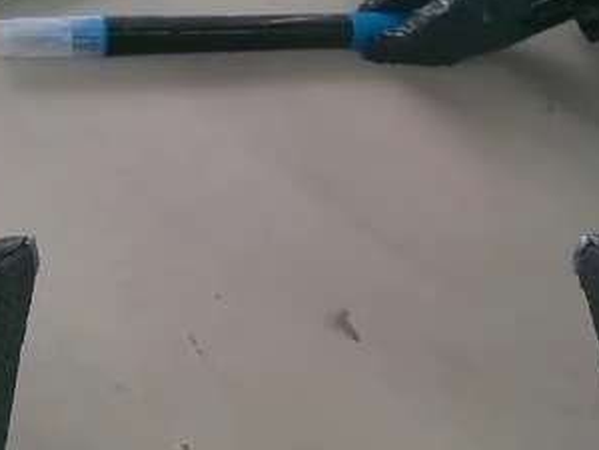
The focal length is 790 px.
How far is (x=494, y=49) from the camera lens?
259 millimetres

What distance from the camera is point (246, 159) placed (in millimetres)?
217

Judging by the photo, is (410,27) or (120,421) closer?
(120,421)

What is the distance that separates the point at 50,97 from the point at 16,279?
0.441 feet

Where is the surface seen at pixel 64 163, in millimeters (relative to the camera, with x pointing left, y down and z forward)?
(61, -16, 202)

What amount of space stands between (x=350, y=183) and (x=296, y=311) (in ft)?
0.152

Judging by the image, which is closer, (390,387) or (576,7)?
(390,387)

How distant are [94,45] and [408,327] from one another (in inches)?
4.69

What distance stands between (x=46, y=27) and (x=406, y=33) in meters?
0.110

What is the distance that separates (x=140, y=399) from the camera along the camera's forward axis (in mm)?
166

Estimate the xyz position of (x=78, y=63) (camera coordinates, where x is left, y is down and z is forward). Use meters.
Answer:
(0.065, -0.047, 0.226)

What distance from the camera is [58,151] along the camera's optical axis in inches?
8.04

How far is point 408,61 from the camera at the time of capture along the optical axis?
25.3 centimetres

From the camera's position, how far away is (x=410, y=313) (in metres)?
0.195

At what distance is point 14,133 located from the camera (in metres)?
0.205

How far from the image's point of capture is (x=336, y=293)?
19.5 centimetres

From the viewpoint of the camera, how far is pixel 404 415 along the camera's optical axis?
0.177 m

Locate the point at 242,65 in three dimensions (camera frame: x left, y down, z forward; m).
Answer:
(0.018, -0.049, 0.240)

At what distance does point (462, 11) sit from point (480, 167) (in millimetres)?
53

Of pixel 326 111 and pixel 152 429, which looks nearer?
pixel 152 429

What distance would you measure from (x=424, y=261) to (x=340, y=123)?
51 mm
